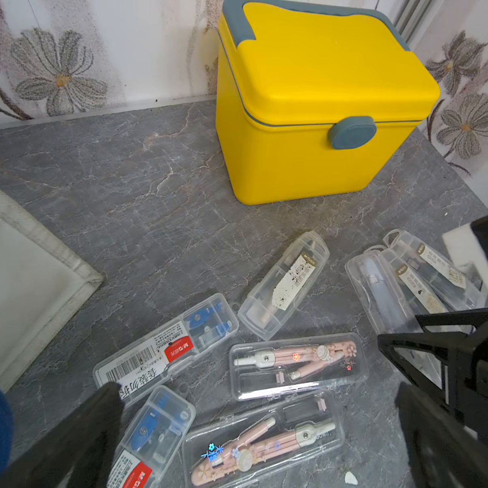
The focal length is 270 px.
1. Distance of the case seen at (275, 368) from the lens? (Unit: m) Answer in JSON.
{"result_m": 0.26}
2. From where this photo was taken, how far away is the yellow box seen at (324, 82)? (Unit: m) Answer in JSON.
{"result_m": 0.23}
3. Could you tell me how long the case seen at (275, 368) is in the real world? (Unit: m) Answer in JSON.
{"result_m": 0.14}
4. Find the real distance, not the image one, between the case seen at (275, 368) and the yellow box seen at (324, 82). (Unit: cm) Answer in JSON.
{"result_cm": 25}
